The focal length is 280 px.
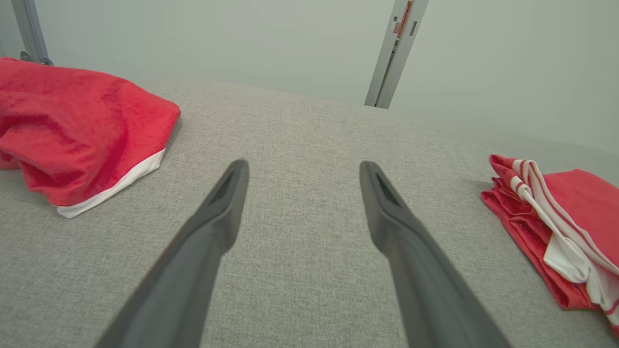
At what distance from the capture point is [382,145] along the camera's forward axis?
14.79 inches

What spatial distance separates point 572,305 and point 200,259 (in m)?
0.303

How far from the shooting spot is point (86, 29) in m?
0.702

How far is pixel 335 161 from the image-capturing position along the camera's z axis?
1.074 feet

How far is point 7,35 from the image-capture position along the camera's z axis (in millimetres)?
678

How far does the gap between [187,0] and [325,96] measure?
446mm

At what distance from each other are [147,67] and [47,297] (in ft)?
2.558

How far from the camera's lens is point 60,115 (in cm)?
21.0

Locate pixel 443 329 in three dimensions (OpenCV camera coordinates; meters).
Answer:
(0.027, 0.032, 0.059)

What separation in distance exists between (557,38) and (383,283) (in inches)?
34.49

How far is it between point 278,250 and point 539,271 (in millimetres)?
231

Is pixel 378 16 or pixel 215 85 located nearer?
pixel 215 85

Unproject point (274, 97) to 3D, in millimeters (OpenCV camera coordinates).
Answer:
(-60, -130, 460)

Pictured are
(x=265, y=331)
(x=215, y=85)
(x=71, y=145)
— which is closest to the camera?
(x=265, y=331)

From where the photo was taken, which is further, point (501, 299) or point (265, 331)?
point (501, 299)

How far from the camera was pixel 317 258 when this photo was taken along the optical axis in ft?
0.749

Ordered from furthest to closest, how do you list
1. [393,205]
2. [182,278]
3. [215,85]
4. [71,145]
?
[215,85], [71,145], [393,205], [182,278]

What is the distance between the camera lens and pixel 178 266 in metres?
0.064

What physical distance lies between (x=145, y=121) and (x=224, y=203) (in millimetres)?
266

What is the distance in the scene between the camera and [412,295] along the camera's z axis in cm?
6.8

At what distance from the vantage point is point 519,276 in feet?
0.820

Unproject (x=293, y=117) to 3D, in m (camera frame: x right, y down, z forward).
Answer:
(-0.024, -0.083, 0.400)

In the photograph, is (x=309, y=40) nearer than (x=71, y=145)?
No
